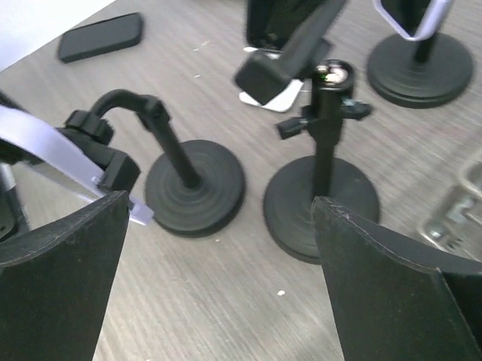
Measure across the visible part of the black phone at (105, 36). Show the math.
True span ≈ 15.4 cm
Edge pixels: (57, 49), (143, 27)
Apparent span = √((143 − 57)² + (49 − 27)²) = 89 px
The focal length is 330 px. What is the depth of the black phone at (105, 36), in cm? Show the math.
Depth = focal length × true span / apparent span = 330 × 15.4 / 89 = 57.1 cm
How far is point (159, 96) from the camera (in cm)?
45.8
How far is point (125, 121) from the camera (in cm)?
44.9
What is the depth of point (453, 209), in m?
0.224
